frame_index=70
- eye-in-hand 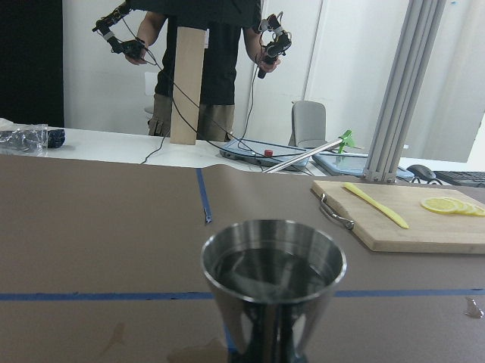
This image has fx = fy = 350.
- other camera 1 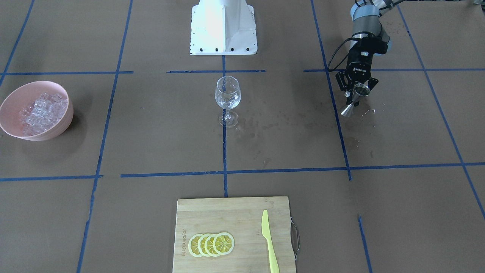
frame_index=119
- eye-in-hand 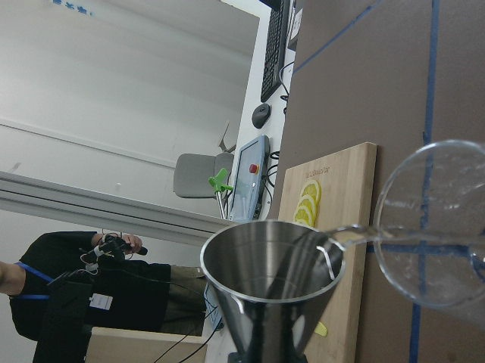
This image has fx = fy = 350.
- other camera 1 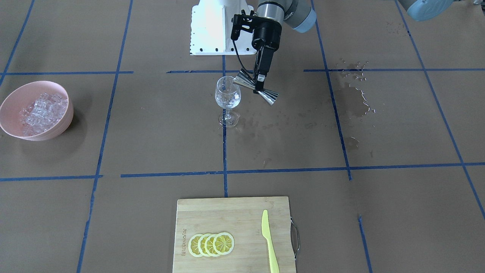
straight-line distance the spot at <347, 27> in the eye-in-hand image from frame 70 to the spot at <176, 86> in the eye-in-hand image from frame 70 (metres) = 1.8
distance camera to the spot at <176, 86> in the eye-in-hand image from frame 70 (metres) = 1.2
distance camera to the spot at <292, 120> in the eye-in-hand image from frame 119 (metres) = 0.8
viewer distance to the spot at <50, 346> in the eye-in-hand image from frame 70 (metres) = 0.3
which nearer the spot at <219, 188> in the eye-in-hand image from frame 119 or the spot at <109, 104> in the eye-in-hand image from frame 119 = spot at <219, 188> in the eye-in-hand image from frame 119
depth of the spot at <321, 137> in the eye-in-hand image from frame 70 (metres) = 2.3
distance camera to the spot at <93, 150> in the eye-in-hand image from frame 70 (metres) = 1.1
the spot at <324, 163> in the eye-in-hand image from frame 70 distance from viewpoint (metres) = 1.2
